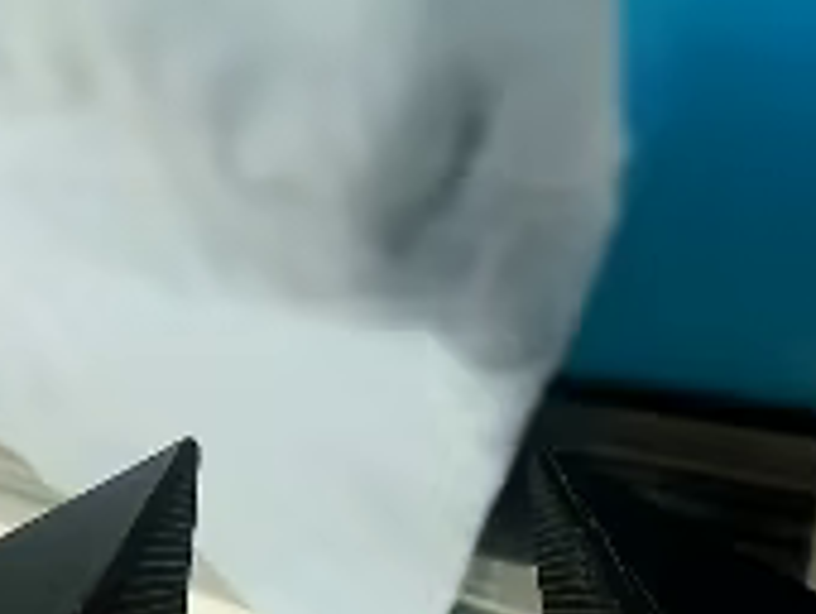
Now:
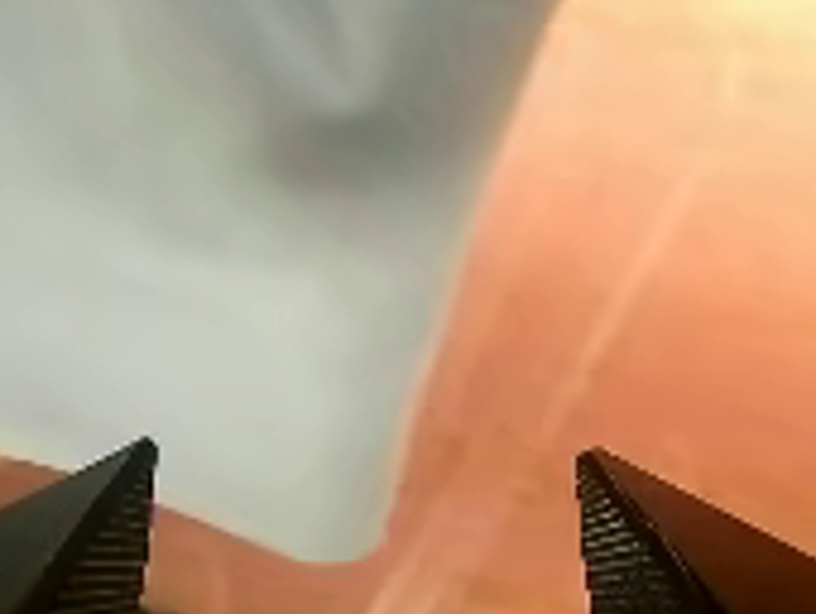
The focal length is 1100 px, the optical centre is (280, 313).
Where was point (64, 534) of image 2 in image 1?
on the gripper
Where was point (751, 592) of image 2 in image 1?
on the gripper
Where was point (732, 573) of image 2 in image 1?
on the gripper
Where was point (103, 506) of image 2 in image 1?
on the gripper
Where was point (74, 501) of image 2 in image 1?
on the gripper
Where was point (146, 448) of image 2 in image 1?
on the gripper
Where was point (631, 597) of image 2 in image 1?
on the gripper
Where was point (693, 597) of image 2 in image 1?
on the gripper
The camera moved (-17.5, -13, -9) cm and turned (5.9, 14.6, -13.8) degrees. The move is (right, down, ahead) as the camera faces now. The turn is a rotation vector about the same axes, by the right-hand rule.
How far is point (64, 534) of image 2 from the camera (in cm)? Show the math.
Same point in image 1: it moves with the camera, so can't triangulate
Estimated depth ~ 13.1 cm
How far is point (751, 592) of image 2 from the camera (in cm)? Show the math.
Same point in image 1: it moves with the camera, so can't triangulate
Estimated depth ~ 11.4 cm
